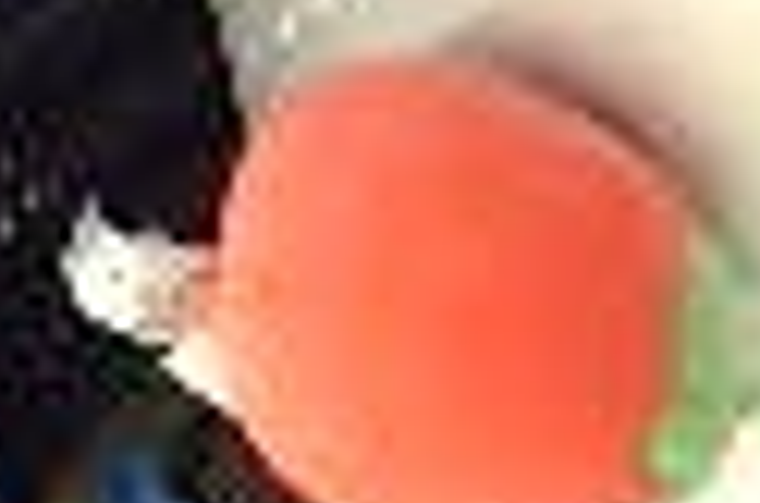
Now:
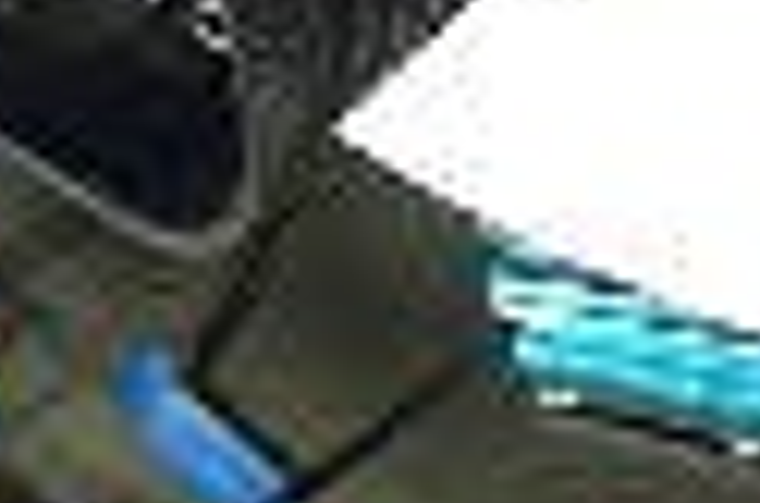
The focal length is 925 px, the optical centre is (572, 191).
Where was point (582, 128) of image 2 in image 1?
hidden
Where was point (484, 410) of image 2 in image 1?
hidden
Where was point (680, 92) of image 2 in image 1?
hidden
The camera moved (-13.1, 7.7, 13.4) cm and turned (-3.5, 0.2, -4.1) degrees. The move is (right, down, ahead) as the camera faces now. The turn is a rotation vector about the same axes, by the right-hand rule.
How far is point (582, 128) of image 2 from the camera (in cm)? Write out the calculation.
In image 1: hidden, so can't triangulate
Depth by eye ≈ 27.2 cm
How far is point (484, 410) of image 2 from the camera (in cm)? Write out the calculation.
In image 1: hidden, so can't triangulate
Depth by eye ≈ 198.3 cm
